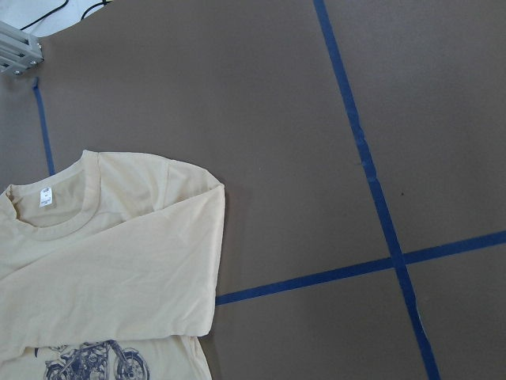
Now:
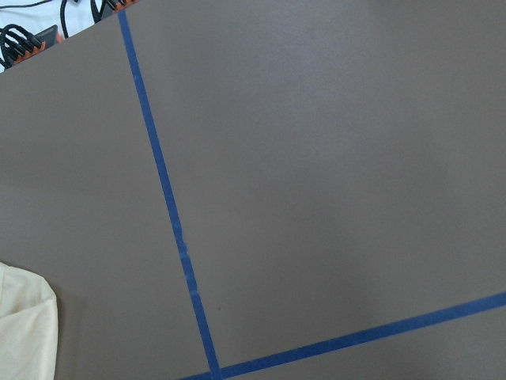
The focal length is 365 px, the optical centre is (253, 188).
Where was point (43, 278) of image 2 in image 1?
[205, 170]
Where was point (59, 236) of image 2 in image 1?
[222, 129]
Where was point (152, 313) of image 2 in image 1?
[324, 200]
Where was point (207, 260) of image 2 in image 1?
[388, 146]
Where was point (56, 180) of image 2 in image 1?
[217, 74]
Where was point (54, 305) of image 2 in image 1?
[223, 191]
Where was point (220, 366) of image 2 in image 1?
[403, 252]
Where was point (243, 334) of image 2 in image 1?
[430, 219]
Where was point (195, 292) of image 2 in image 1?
[374, 178]
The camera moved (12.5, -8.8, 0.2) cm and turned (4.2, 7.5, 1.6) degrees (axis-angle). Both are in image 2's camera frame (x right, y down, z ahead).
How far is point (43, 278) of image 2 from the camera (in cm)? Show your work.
Match in image 1: (205, 170)
Lens distortion: small
Corrected for the turn = (205, 170) rotated by (-4.2, -7.5, -1.6) degrees = (155, 199)
Shift in x = 155 − 43 = 112 px
Pixels from centre = 155 − 253 = -98 px
Depth = (focal length × move right − pixels from centre × move ahead) / shift = (365 × 12.5 − (-98) × 0.2) / 112 = (4562.5 − (-19.6)) / 112 = 4582.1 / 112 = 40.9 cm
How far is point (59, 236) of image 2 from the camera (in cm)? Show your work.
Match in image 1: (222, 129)
Lens distortion: small
Corrected for the turn = (222, 129) rotated by (-4.2, -7.5, -1.6) degrees = (172, 157)
Shift in x = 172 − 59 = 113 px
Pixels from centre = 172 − 253 = -81 px
Depth = (focal length × move right − pixels from centre × move ahead) / shift = (365 × 12.5 − (-81) × 0.2) / 113 = (4562.5 − (-16.2)) / 113 = 4578.7 / 113 = 40.5 cm
